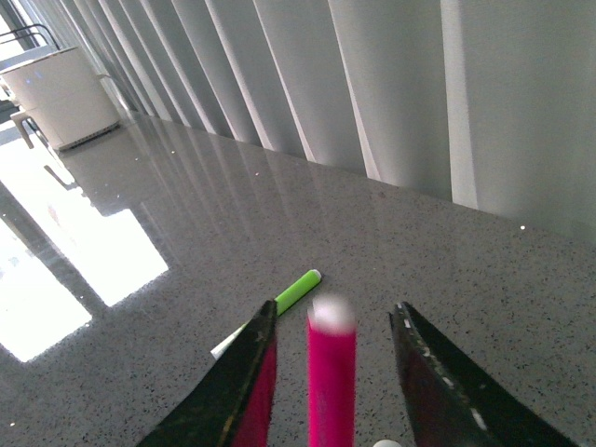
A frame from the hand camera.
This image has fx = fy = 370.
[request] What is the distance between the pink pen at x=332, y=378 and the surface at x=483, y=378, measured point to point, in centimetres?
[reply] 4.7 centimeters.
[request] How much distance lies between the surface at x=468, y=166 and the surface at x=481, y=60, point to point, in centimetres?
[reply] 10.7 centimeters.
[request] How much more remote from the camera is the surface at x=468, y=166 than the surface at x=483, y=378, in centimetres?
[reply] 31.4 centimeters.
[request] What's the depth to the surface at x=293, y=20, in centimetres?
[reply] 48.9 centimeters.
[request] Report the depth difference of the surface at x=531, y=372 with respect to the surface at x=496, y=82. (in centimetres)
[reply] -6.3 centimeters.
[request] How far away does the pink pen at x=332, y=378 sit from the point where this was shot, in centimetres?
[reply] 10.6 centimeters.
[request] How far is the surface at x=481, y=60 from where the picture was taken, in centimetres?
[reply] 31.2 centimeters.
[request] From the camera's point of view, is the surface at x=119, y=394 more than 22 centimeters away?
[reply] Yes.
